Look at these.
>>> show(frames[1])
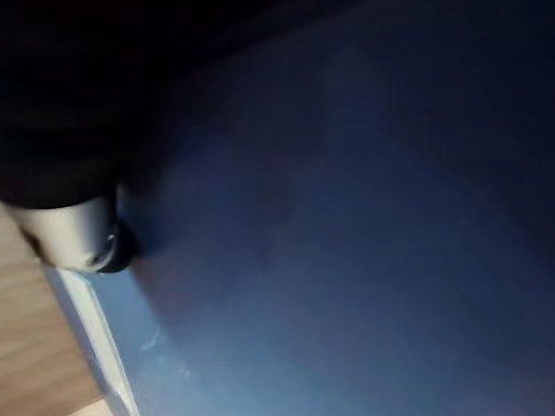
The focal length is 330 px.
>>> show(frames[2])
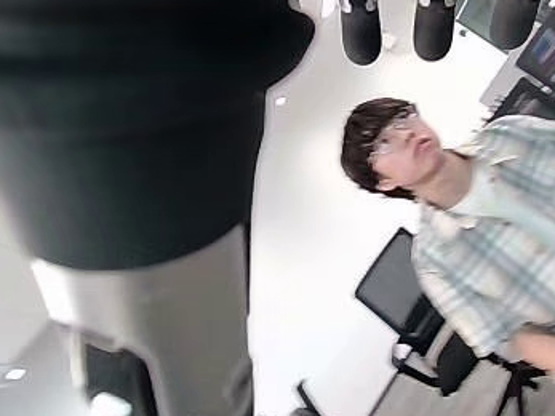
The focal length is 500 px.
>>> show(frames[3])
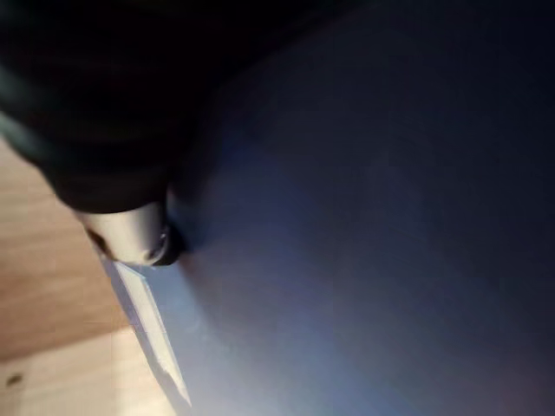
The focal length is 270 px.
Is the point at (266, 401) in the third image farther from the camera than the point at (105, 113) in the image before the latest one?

yep

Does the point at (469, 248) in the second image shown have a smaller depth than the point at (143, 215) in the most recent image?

nope

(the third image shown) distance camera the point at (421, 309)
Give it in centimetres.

around 5.5 centimetres

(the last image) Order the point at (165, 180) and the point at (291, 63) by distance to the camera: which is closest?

the point at (291, 63)

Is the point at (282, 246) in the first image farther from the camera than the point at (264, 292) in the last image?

nope

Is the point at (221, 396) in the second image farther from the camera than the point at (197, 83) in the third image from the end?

yep

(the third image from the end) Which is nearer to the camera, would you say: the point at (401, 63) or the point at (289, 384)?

the point at (401, 63)

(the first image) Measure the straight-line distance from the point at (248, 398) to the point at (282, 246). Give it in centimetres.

around 5.3 centimetres

